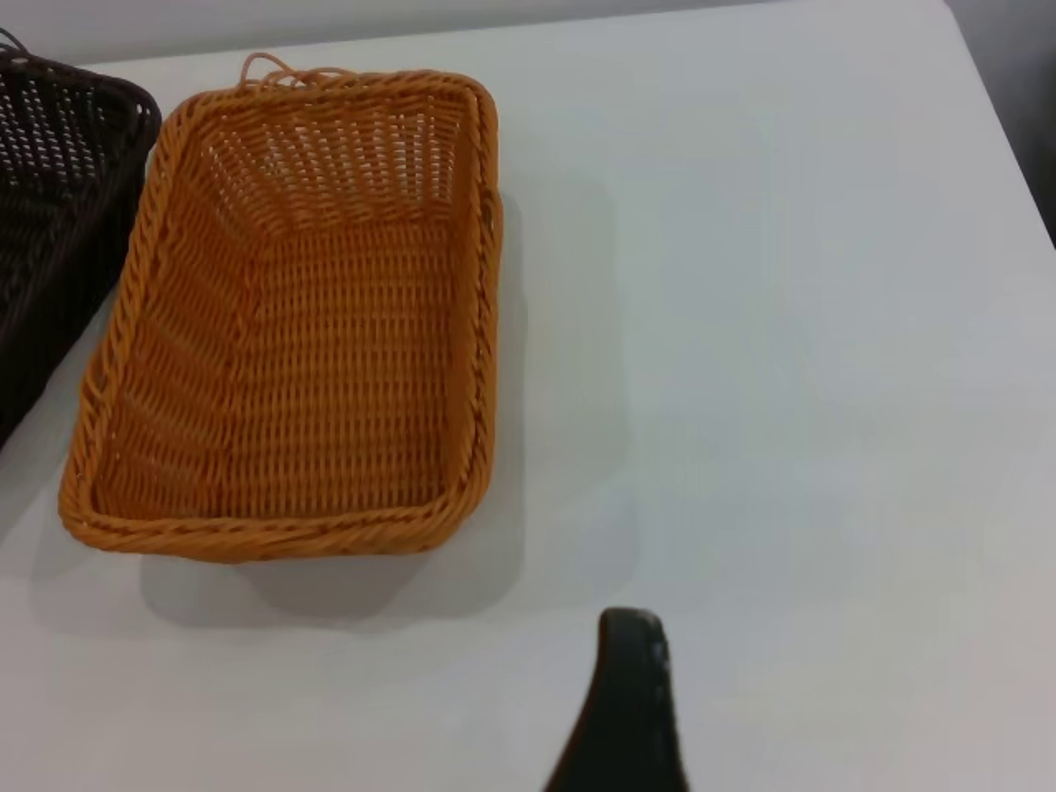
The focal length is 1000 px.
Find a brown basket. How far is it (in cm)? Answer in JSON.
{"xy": [299, 315], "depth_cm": 60.8}
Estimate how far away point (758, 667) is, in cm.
47.3
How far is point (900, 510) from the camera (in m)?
0.51
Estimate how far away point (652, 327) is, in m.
0.58
